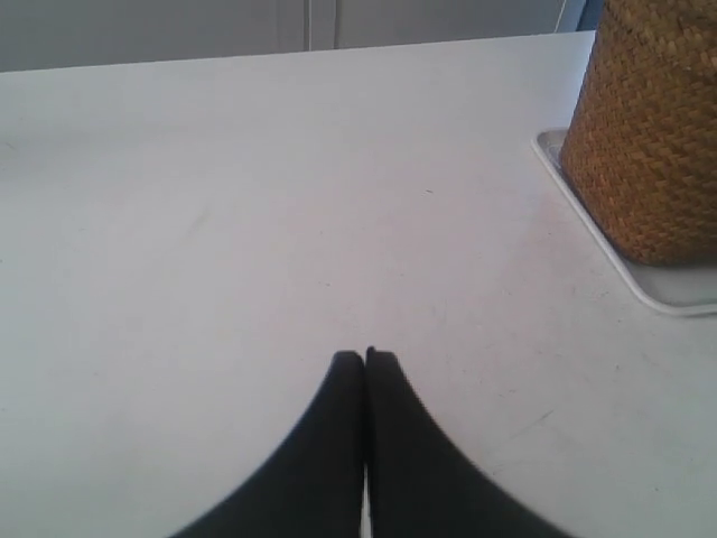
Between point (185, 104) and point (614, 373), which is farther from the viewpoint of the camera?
point (185, 104)

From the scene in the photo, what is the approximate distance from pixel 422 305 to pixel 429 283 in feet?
0.085

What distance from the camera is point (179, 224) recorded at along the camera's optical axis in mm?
477

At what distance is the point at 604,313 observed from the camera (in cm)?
42.8

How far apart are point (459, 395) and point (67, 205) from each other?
0.367m

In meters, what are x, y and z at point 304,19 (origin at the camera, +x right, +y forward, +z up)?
(-0.092, 0.970, 0.392)

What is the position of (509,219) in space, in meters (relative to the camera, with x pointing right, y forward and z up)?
(0.141, 0.510, 0.023)

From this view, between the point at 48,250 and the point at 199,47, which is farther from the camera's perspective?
the point at 199,47

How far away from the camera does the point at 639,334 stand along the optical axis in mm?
415

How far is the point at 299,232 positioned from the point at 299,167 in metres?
0.101

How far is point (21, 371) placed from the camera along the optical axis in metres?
0.357

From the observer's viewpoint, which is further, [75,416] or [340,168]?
[340,168]

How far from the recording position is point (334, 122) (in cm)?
62.5

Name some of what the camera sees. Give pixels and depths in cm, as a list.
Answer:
- white tray [660, 290]: 45.0 cm
- straw basket [655, 135]: 40.0 cm

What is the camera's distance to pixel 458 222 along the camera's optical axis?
502 millimetres

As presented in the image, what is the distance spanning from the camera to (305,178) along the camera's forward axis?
1.770ft

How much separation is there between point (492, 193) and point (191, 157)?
0.988ft

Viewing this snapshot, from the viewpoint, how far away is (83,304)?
404mm
